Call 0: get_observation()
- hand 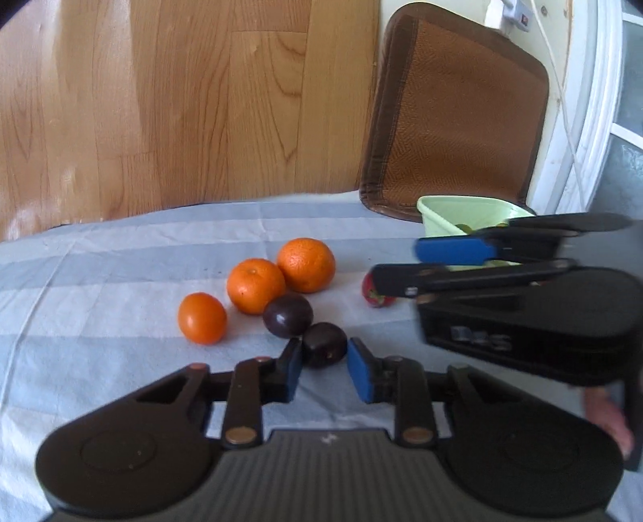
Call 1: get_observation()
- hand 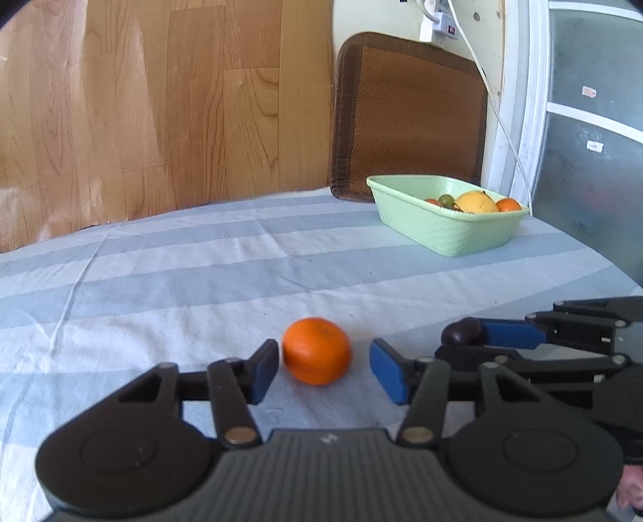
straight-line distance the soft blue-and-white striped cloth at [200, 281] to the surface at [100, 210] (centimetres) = 32.5
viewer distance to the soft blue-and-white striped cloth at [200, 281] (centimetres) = 24.0
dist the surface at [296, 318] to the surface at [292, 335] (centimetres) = 6.3
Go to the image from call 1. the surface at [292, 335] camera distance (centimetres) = 14.4
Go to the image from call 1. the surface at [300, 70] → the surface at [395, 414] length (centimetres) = 49.0
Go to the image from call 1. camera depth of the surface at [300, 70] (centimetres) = 40.1
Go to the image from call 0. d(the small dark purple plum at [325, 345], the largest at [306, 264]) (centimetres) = 6.7
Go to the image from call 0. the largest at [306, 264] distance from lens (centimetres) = 19.9
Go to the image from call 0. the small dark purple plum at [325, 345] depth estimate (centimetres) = 14.8
